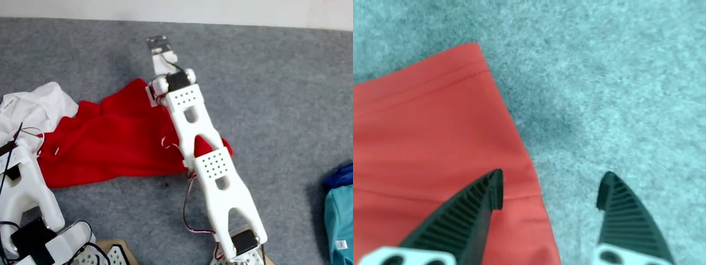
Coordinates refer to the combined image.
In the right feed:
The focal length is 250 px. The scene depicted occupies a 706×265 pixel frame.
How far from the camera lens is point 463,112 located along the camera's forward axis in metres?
0.143

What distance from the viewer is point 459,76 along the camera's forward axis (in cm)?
15.0

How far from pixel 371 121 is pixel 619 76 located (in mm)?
148

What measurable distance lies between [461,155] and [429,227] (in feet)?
0.197

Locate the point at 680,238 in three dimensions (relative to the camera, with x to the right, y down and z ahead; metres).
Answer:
(0.092, 0.065, 0.149)

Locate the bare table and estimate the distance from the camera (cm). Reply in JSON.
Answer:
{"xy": [618, 83], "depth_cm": 15.2}

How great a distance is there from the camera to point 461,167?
141 millimetres

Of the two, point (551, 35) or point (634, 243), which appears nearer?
point (634, 243)

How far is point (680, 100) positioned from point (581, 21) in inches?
3.00

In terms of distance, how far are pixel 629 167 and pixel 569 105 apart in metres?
0.052

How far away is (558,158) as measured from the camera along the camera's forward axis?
0.151m

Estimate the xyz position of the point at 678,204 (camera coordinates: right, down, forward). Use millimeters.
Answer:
(91, 45, 149)

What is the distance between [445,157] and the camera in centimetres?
14.2

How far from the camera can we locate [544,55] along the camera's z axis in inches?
6.04

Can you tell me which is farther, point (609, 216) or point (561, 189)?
point (561, 189)

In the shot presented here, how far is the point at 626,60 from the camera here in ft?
0.498

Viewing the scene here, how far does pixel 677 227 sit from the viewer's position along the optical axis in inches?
5.88
